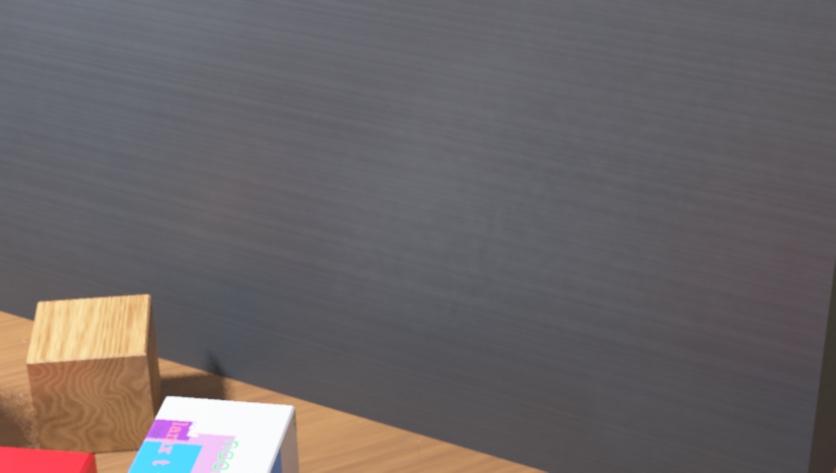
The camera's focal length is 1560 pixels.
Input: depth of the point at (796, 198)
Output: The depth is 0.455 metres.
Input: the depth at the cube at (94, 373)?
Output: Somewhere near 0.543 metres.
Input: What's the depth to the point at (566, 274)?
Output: Estimated at 0.505 metres.
